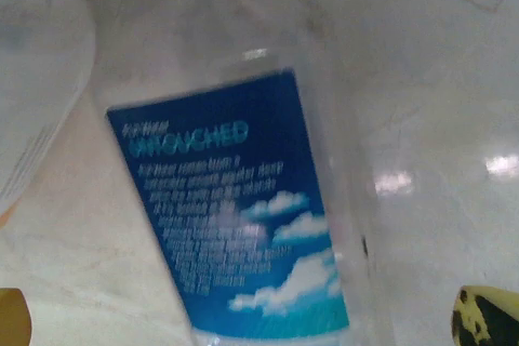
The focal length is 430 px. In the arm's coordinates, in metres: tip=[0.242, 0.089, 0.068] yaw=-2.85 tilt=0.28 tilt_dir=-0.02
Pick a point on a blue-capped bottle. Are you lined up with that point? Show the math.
Blue-capped bottle: pixel (217, 80)
Going straight down, the gripper lands at: (242, 301)
Offset right in the picture ≈ -0.005 m
Offset up in the picture ≈ 0.050 m
Picture right, in the arm's axes = (cos(yaw), sin(yaw)) = (cos(-2.85), sin(-2.85)) = (-0.958, -0.287)
Picture up, in the arm's axes = (-sin(yaw), cos(yaw)) = (0.287, -0.958)
Move = offset right × picture right + offset up × picture up = -0.005 × (-0.958, -0.287) + 0.050 × (0.287, -0.958) = (0.019, -0.046) m
Goal = tip + move = (0.242, 0.089) + (0.019, -0.046) = (0.261, 0.043) m
Length of the move = √(0.019² + (-0.046)²) = 0.050 m
Lined up (within 0.02 m)? 0.050 ≥ 0.02, so no
